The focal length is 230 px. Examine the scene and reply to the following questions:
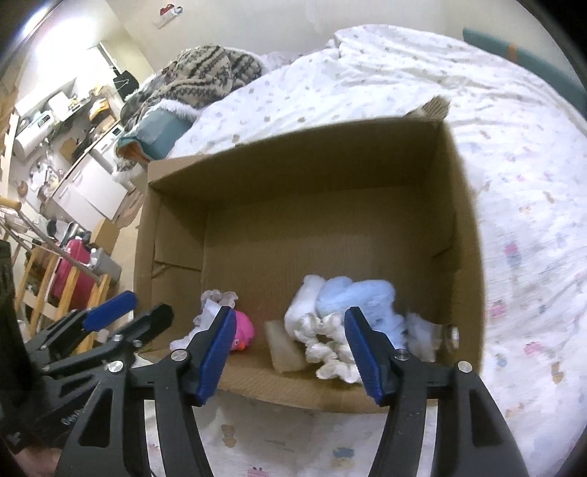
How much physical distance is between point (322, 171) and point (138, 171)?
31.56 inches

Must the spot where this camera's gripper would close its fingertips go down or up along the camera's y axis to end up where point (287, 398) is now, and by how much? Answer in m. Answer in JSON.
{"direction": "down", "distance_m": 0.056}

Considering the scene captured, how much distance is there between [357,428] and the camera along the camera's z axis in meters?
0.149

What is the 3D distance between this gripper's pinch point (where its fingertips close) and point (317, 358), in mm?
42

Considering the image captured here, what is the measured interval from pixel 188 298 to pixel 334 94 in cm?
64.4

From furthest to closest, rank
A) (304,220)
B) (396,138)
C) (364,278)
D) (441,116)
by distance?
(304,220) > (364,278) > (396,138) > (441,116)

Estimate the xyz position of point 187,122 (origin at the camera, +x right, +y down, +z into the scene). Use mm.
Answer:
(-325, -409, 560)

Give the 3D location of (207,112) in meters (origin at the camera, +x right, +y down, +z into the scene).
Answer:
(-0.247, -0.414, 0.529)

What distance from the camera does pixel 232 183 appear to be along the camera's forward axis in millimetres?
215

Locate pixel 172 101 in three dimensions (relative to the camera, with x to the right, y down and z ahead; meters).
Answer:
(-0.346, -0.443, 0.476)

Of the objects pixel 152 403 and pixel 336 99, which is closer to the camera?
pixel 152 403

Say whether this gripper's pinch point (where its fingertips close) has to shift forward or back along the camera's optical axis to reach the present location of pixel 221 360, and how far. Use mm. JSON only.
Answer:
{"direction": "back", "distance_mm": 43}

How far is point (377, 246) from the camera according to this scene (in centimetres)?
21.1

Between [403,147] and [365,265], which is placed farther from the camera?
[365,265]

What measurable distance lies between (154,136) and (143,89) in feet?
1.727

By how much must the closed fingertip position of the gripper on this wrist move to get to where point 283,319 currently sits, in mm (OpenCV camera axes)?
(-10, 30, 99)

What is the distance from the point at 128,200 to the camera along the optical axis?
84.14 inches

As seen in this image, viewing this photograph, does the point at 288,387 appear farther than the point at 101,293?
No

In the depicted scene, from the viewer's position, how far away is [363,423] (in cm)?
15.0

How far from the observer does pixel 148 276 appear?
7.89 inches

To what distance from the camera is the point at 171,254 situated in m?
0.234

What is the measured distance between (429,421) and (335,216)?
221mm

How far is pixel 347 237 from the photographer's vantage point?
0.223 m

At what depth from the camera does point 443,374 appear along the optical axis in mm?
62

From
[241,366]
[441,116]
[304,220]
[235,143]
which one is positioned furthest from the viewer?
[235,143]

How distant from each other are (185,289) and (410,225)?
0.263 meters

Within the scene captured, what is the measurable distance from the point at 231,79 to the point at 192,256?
2.531ft
